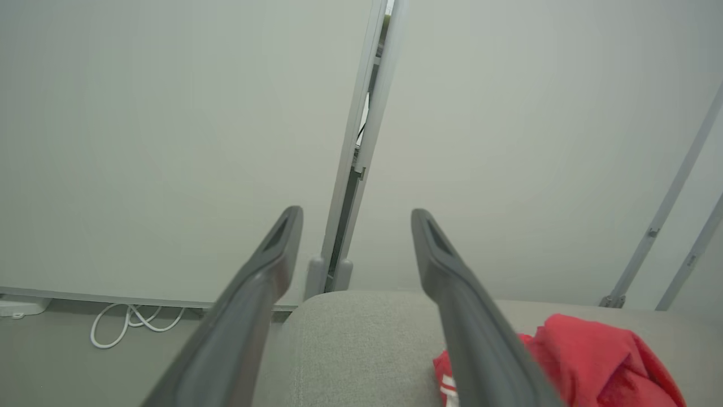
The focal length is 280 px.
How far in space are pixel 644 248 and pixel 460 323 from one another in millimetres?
1379

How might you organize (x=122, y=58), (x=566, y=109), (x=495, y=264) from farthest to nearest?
1. (x=495, y=264)
2. (x=566, y=109)
3. (x=122, y=58)

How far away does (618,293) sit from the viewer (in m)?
1.031

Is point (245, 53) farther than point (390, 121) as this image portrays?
No

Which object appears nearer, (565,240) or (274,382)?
(274,382)

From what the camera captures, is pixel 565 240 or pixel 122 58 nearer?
pixel 122 58

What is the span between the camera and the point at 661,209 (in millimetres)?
926

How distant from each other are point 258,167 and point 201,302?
40.8 cm

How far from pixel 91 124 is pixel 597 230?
145.1cm

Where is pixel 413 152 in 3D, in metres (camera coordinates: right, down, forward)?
(0.137, -0.123, 0.702)

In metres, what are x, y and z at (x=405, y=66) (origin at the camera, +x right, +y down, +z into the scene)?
(0.104, -0.304, 0.624)

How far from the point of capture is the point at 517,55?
2.164 ft

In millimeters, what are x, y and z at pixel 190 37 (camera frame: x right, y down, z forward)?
(-330, -320, 528)

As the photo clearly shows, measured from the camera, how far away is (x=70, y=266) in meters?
0.628

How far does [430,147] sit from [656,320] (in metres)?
0.607

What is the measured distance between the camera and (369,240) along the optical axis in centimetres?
77.1

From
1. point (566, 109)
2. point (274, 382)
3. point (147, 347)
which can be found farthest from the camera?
point (566, 109)

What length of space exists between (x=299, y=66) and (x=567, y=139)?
753 millimetres

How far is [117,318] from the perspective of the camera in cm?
70.7

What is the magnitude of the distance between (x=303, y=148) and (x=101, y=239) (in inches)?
20.23

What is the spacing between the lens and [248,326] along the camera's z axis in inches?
2.55

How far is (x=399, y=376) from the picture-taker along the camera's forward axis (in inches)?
12.21

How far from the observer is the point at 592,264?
0.986m
